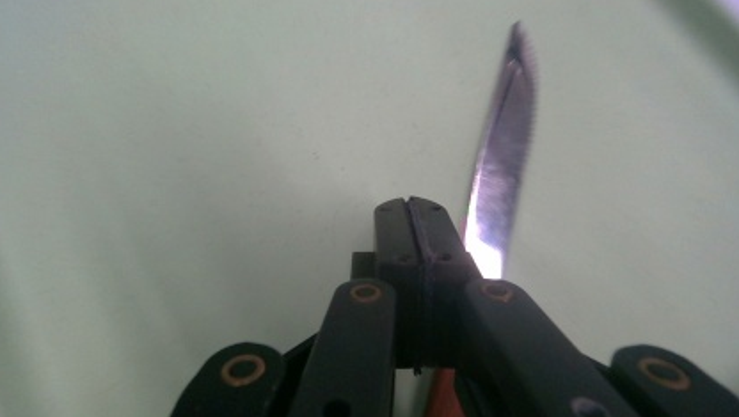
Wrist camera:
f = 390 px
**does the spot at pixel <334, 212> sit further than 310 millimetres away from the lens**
no

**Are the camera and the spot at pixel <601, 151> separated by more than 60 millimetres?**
yes

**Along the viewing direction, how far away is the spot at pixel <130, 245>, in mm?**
136 millimetres

